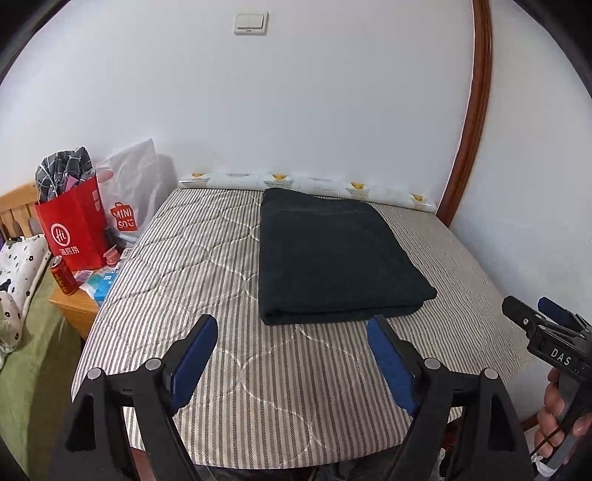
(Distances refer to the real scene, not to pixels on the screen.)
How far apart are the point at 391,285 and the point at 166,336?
0.332m

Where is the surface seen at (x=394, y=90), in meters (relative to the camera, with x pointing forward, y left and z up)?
(0.491, -0.302, 0.494)

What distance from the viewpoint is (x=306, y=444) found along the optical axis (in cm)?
18.0

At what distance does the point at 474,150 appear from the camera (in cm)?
54.9

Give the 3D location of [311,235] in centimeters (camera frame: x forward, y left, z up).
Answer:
(40.6, -3.3, 3.8)

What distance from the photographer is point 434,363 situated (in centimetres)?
6.9

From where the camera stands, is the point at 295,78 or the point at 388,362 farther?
the point at 295,78

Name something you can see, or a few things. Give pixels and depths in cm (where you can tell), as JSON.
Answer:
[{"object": "red can", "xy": [63, 276]}, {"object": "striped table cover", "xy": [207, 259], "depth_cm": 39.0}, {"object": "dark navy garment", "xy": [333, 255], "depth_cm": 36.4}, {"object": "red paper bag", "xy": [72, 229]}, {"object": "white Miniso bag", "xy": [129, 199], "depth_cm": 50.2}, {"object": "patterned roll", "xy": [306, 182], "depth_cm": 64.4}]

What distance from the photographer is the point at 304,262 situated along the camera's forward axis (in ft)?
1.134

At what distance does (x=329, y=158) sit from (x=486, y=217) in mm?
580

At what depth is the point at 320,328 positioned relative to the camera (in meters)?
0.308

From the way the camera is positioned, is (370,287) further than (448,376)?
Yes

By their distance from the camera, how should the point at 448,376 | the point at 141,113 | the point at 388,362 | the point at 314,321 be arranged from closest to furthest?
1. the point at 448,376
2. the point at 388,362
3. the point at 314,321
4. the point at 141,113

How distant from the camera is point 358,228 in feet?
1.418

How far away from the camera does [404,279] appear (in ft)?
1.092

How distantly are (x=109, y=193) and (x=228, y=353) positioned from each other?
0.574 metres

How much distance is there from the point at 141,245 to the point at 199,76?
48.0cm

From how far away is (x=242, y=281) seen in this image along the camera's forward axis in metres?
0.362
